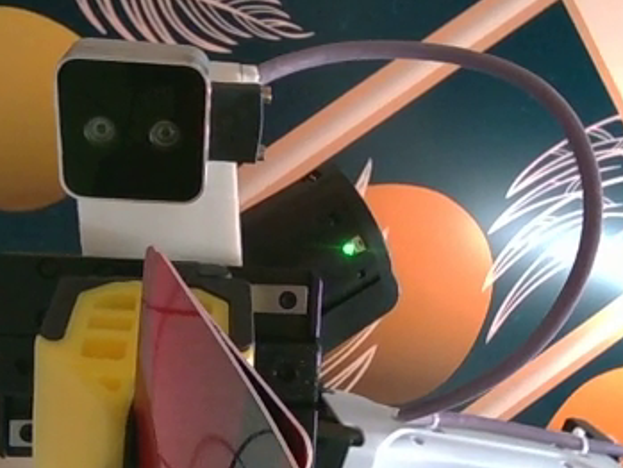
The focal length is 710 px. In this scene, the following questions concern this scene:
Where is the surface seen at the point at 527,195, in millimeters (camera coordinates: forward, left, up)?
(737, -221, 38)

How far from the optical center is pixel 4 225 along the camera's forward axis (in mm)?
639

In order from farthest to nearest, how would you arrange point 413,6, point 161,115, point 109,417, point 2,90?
point 413,6 > point 2,90 > point 161,115 > point 109,417

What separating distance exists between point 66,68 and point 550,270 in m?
0.651

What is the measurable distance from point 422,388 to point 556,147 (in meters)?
0.283

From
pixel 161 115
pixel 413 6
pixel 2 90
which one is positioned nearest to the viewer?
pixel 161 115

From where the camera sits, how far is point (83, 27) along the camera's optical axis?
63.9 cm

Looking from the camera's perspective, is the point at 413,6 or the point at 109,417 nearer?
the point at 109,417

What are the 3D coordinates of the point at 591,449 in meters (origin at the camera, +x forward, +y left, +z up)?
(0.408, -0.163, -0.126)

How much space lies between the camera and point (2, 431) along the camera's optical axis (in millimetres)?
214

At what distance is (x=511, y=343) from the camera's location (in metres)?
0.756

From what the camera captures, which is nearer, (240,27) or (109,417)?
(109,417)

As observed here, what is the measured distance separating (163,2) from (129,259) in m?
0.494

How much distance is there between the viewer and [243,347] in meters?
0.170

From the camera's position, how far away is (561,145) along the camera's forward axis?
0.738 meters

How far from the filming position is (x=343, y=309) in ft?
1.000

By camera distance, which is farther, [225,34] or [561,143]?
[561,143]

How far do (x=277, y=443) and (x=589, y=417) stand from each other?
80.2 centimetres

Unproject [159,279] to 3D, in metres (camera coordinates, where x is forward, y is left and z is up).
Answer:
(0.129, 0.028, -0.008)

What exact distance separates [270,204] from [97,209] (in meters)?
0.097

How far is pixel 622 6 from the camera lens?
0.740 metres

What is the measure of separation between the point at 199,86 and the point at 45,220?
19.60 inches

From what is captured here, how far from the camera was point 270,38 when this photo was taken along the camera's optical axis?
2.205 ft
